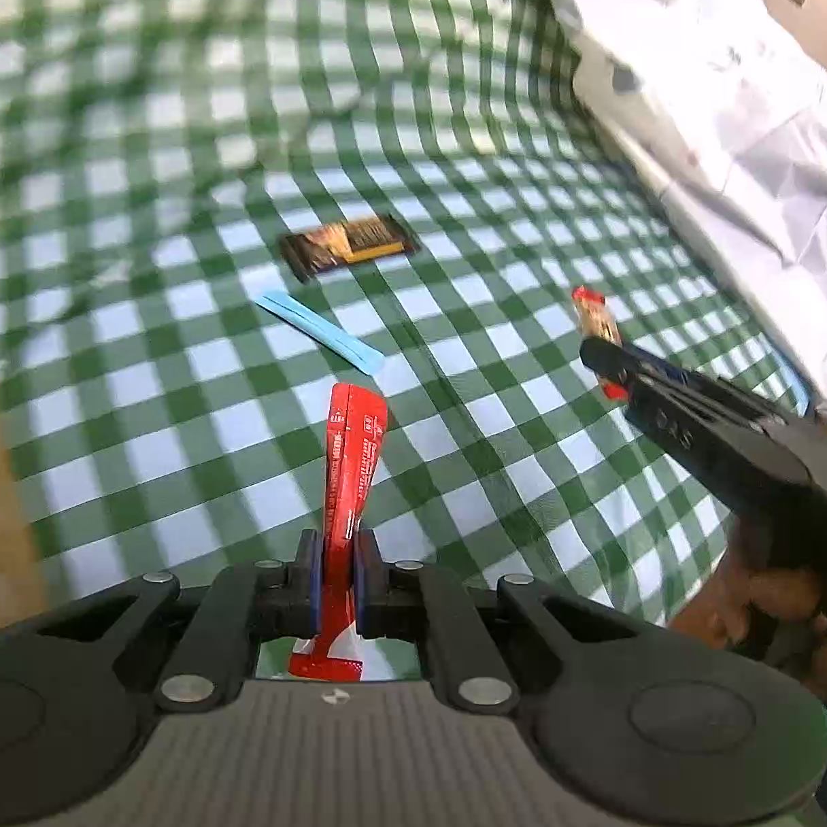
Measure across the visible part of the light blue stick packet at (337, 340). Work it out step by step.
Physical size ≈ 11.1 cm
Opposite edges: (263, 293), (380, 367)
Size in pixels = √((380 − 263)² + (367 − 293)²) = 138 px
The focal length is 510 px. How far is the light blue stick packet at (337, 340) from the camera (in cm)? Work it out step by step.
Depth = focal length × physical size ÷ size in pixels = 510 × 11.1 ÷ 138 = 41.0 cm
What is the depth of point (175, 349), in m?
0.357
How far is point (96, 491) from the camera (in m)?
0.295
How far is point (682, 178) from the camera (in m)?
0.574
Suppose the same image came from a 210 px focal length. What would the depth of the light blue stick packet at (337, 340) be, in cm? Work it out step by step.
Depth = focal length × physical size ÷ size in pixels = 210 × 11.1 ÷ 138 = 16.9 cm
